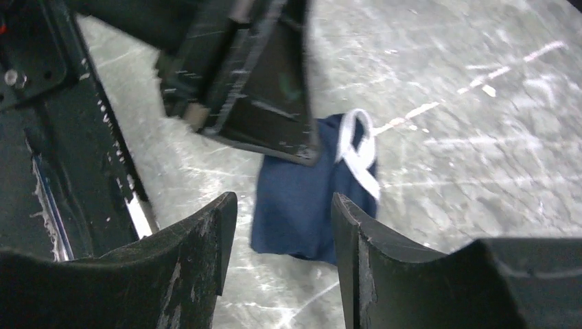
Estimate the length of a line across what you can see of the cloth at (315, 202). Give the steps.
Real span ≈ 9.6 cm
Edges: (308, 259), (328, 116)
Apparent span = √((328 − 308)² + (259 − 116)²) = 144 px
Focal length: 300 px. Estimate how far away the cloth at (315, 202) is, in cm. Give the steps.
Distance = focal length × real span / apparent span = 300 × 9.6 / 144 = 20.0 cm
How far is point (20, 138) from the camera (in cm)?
22.4
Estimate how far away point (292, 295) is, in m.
0.20
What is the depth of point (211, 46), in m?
0.11
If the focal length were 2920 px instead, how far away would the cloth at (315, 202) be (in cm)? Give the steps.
Distance = focal length × real span / apparent span = 2920 × 9.6 / 144 = 194.7 cm
